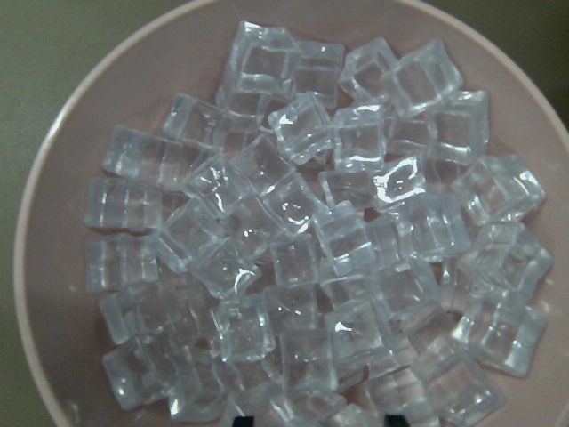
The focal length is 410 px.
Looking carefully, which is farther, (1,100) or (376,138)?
(1,100)

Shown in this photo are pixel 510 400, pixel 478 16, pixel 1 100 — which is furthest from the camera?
pixel 478 16

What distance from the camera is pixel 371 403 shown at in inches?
6.88

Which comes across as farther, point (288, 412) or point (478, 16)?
point (478, 16)

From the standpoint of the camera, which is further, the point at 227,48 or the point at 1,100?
the point at 1,100

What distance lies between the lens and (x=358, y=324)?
0.579 feet

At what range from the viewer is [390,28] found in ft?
0.569

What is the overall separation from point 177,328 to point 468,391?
4.78 inches

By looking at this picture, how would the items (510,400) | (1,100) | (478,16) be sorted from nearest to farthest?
(510,400) → (1,100) → (478,16)

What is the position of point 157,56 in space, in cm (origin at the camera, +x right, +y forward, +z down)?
(-5.1, 16.2, -6.2)

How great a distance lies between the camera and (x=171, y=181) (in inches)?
7.23

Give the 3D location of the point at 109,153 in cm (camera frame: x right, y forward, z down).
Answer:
(-7.1, 16.6, -2.4)

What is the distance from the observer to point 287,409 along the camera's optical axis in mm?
169

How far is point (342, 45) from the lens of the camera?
185 mm

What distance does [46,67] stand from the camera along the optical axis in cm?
26.0

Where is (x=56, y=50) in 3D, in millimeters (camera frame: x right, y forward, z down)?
(-147, 263, -104)

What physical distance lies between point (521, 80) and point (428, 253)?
0.077 metres

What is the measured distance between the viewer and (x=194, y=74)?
0.178 m

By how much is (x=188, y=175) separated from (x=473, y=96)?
0.128 m

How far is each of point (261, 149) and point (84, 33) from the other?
0.542ft

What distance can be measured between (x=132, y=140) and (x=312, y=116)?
0.080 meters

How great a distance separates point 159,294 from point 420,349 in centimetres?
11.4

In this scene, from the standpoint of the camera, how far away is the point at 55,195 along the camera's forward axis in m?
0.149
